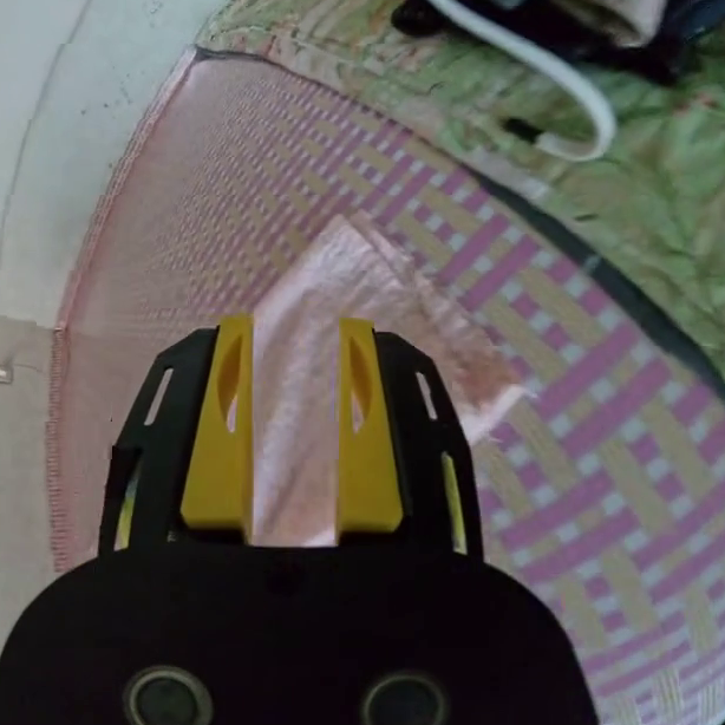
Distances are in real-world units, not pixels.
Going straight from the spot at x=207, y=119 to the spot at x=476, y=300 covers 76.8cm.
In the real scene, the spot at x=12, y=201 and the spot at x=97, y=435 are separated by 119.3cm, point to point.
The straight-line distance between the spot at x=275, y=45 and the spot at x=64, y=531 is 191.1cm.
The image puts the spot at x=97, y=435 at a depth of 72.7cm.
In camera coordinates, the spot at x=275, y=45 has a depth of 38.4cm.
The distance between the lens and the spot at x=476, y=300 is 21.1cm.
